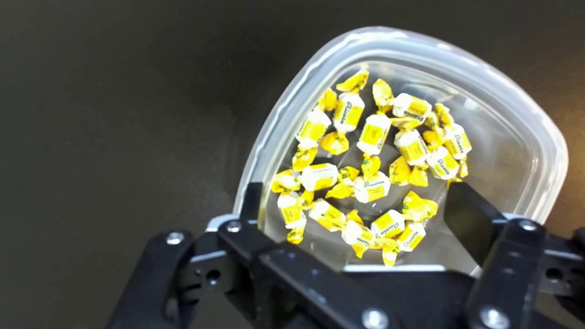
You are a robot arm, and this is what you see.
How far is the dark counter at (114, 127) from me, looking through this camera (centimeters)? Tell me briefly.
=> The dark counter at (114, 127) appears at a camera distance of 21.3 cm.
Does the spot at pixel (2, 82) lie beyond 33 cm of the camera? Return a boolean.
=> false
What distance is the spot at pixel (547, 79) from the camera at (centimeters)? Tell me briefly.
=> The spot at pixel (547, 79) sits 23.0 cm from the camera.
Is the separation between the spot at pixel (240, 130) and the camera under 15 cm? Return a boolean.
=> false
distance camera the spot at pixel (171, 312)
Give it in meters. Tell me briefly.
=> The spot at pixel (171, 312) is at a depth of 0.081 m.
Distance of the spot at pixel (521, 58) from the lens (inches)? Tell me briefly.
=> Along the camera's viewing axis, the spot at pixel (521, 58) is 8.8 in out.
